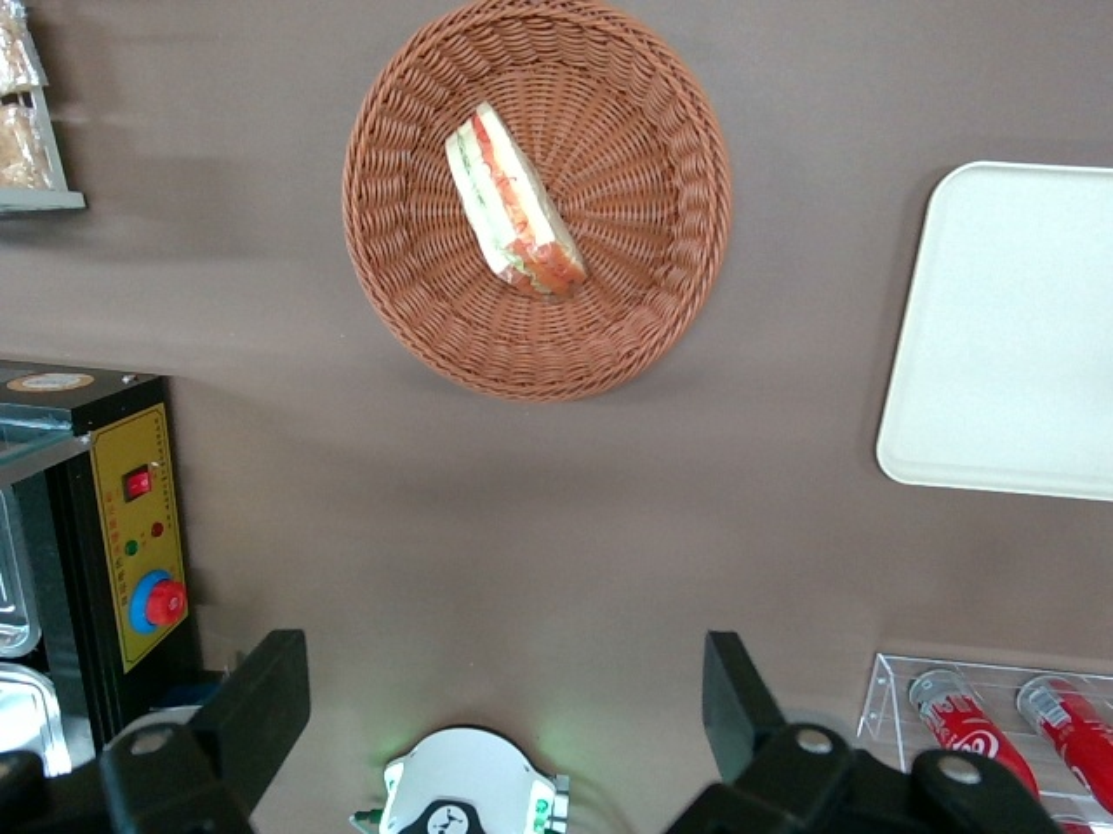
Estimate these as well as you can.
The true width of the sandwich seen at [508, 200] is 6.0 cm.
The estimated depth of the sandwich seen at [508, 200] from the camera is 46.8 cm.
